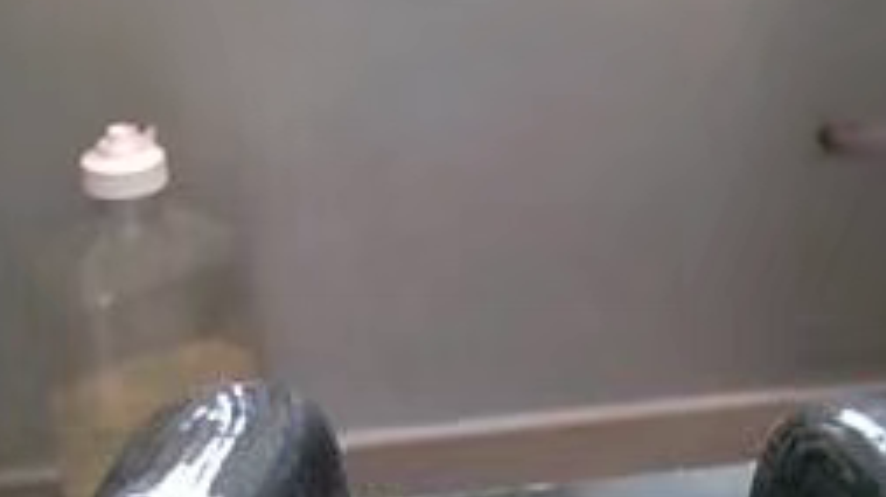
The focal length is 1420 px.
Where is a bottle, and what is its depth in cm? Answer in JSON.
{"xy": [159, 334], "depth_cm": 49.9}
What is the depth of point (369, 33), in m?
0.533
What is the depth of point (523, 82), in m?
0.552
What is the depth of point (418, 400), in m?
0.605
